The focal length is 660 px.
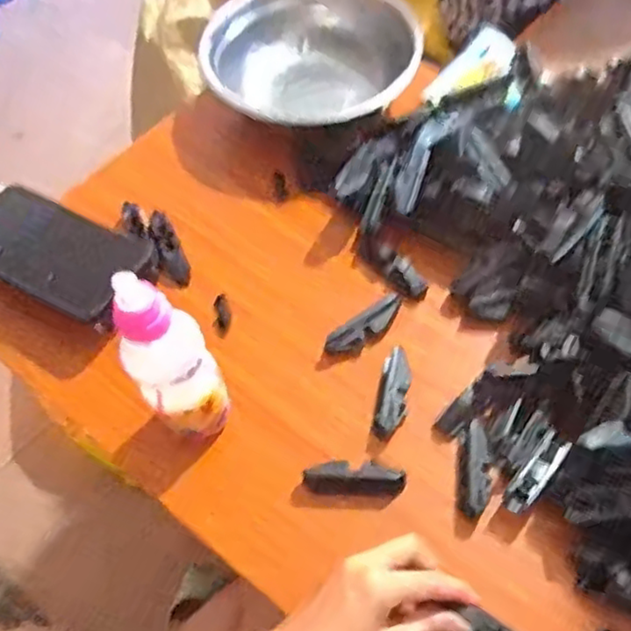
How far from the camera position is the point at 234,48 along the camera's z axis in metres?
0.714

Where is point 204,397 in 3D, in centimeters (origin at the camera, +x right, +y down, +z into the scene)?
(-7.5, 5.9, 45.8)

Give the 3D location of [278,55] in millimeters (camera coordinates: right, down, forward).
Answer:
(-33, -259, 728)

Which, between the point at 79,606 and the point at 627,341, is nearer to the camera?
the point at 627,341

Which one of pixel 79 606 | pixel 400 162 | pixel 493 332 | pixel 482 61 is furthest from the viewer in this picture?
pixel 79 606

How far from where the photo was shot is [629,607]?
379mm

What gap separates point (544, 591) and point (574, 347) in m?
0.172

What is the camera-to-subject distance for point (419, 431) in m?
0.500

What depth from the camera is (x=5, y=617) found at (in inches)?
42.47

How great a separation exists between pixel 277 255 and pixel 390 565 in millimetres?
316

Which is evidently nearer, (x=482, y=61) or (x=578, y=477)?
(x=578, y=477)

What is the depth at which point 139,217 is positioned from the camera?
632 mm

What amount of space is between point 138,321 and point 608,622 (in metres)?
0.347

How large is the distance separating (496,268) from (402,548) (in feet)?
0.807

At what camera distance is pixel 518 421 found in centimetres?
46.0

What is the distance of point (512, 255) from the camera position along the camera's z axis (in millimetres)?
530

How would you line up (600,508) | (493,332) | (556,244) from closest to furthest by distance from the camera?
(600,508)
(556,244)
(493,332)

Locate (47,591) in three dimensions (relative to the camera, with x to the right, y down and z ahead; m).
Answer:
(-0.419, 0.438, 1.028)

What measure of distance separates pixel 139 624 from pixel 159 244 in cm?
65.6

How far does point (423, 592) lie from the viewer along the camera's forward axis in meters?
0.378

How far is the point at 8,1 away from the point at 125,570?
5.978 feet

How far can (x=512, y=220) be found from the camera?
0.535 m

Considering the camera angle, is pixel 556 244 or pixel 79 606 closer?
pixel 556 244
